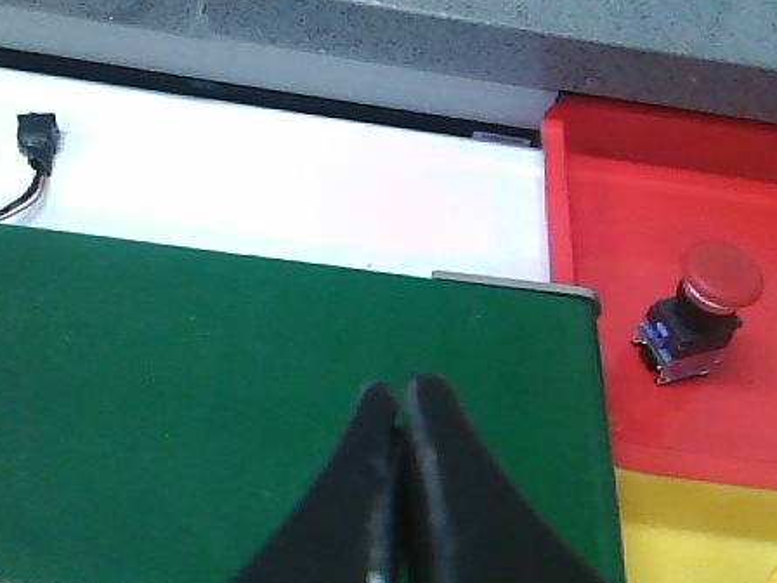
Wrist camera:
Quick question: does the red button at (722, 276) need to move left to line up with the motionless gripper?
yes
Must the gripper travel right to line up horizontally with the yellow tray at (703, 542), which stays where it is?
yes
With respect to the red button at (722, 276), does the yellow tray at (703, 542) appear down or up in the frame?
down
